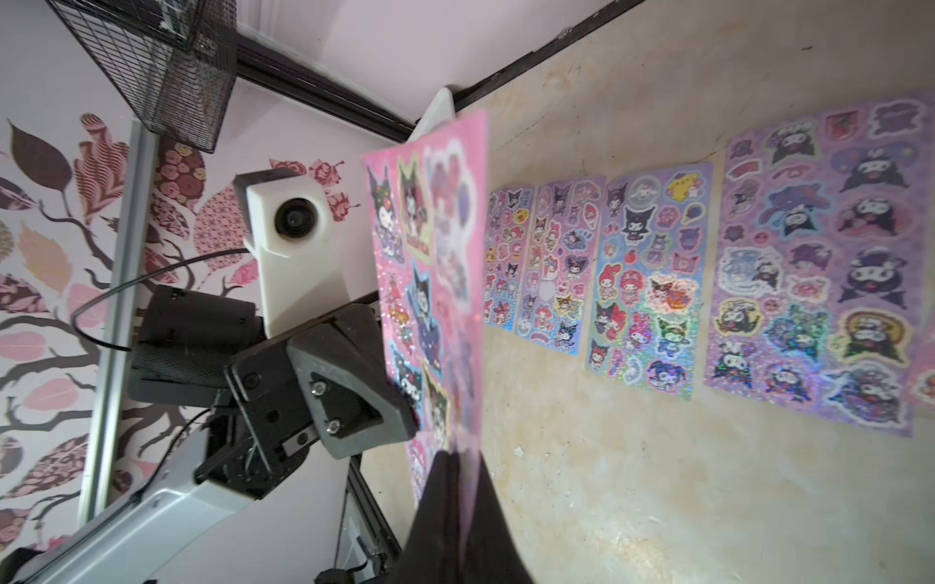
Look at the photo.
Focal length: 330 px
Q: In gripper-forward terms, how far away is the sticker sheet near (816, 302) from the tips?
A: Looks like 10.5 centimetres.
Q: Do you need to move left to be aligned with the sticker sheet near (816, 302)? (Y/N)
A: N
